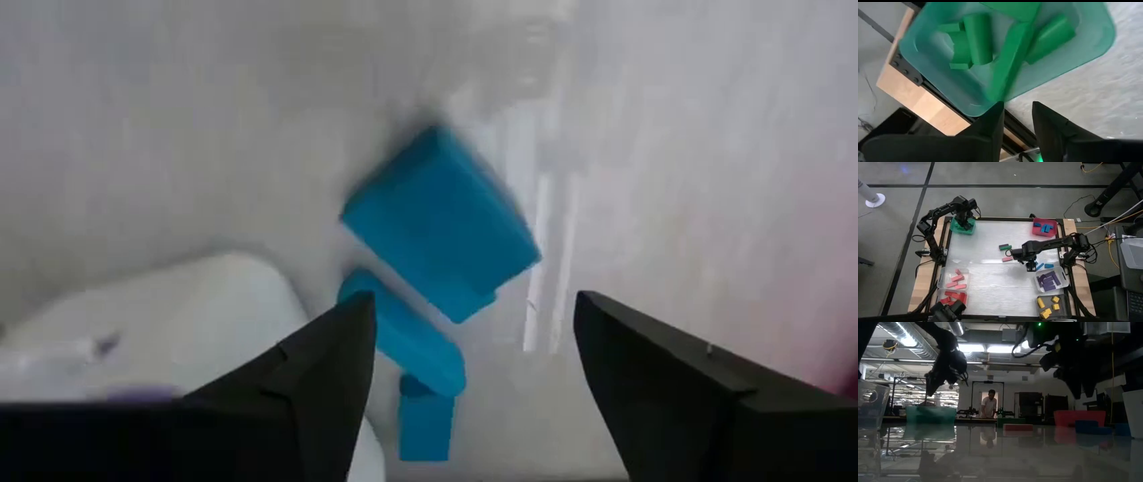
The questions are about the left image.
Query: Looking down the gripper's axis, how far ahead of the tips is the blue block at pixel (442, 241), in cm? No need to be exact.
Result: The blue block at pixel (442, 241) is 6 cm ahead.
